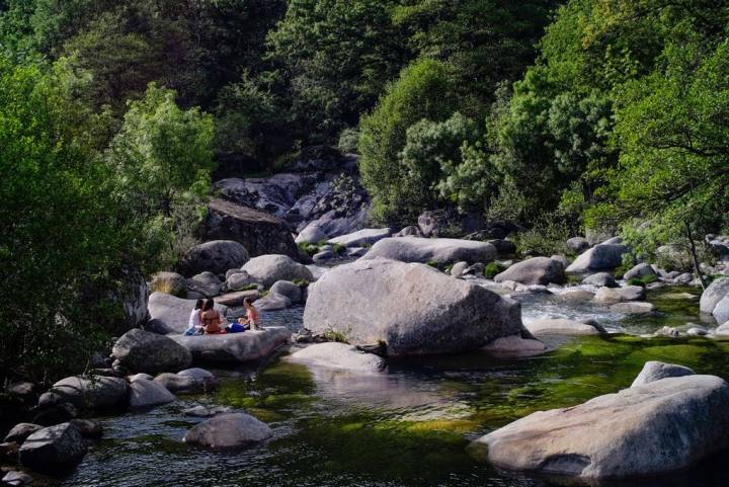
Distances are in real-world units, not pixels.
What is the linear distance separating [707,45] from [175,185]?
2479 centimetres

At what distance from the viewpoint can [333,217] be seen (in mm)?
61156

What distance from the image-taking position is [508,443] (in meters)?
12.2

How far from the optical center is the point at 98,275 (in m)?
15.6

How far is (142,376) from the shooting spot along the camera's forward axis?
17297 mm

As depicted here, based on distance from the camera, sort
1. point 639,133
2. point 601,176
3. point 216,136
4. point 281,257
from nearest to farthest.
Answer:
point 639,133
point 601,176
point 281,257
point 216,136

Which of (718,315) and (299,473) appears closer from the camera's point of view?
(299,473)

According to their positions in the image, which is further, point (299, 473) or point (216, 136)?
point (216, 136)

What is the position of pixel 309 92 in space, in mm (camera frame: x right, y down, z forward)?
(-5292, -14467, 71125)

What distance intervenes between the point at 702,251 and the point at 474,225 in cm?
1979

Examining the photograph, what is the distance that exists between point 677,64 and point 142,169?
876 inches

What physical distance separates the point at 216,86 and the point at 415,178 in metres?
32.8

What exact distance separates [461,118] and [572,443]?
4122 cm

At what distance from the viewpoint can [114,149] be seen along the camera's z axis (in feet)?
107

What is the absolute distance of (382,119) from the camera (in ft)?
184

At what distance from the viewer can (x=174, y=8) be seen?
77.0m

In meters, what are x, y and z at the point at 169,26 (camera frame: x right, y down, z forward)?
(-18.38, -20.43, 69.94)

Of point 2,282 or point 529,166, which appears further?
point 529,166

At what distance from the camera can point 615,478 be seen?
436 inches

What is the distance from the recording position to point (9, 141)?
45.4ft

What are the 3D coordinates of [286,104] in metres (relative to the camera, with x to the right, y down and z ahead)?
(-7.88, -13.93, 74.50)

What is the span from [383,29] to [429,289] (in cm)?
5092

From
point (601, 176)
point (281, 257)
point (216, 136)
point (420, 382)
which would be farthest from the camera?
point (216, 136)
